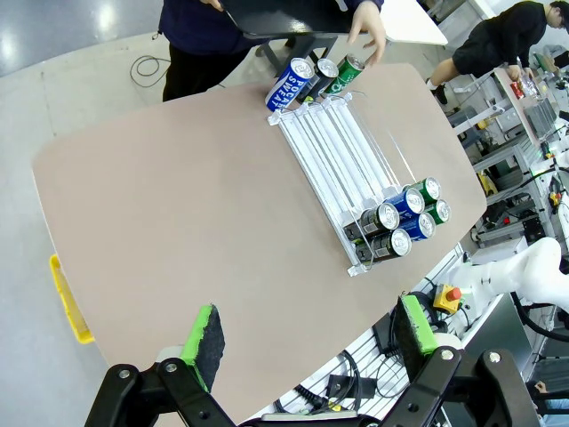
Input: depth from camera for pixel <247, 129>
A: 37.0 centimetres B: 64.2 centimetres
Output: B
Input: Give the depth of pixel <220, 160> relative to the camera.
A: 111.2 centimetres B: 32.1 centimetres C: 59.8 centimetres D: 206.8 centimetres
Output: C
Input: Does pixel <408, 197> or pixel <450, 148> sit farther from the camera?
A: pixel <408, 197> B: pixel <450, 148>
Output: B
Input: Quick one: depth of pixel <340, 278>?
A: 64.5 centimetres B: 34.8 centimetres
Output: A
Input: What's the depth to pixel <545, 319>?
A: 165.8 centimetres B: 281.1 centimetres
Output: B
